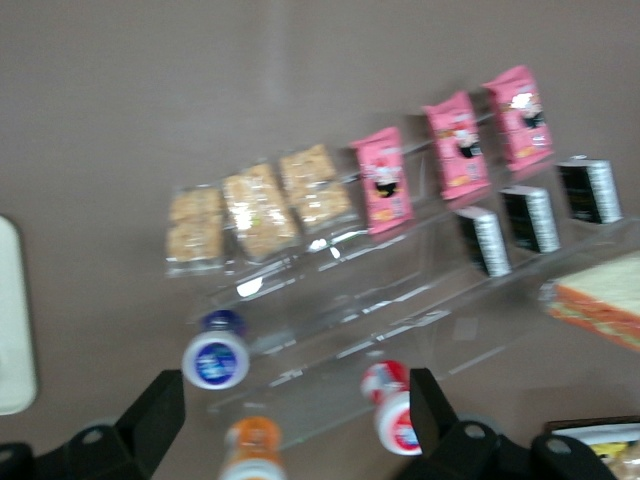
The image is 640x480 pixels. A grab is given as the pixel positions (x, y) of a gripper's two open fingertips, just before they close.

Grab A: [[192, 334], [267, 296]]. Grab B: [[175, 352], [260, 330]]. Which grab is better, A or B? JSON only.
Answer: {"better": "B", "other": "finger_hits_object"}

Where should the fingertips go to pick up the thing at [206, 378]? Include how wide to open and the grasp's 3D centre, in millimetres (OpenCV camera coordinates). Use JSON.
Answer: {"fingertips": [[179, 340], [259, 356]], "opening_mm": 83, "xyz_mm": [-107, 111, 396]}

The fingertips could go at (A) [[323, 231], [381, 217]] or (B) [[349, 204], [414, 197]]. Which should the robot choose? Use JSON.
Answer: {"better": "B", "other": "finger_hits_object"}

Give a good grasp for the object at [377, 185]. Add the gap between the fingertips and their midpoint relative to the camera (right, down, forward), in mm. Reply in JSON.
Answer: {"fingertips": [[349, 196], [409, 183]], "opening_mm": 81, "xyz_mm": [72, -66, 500]}

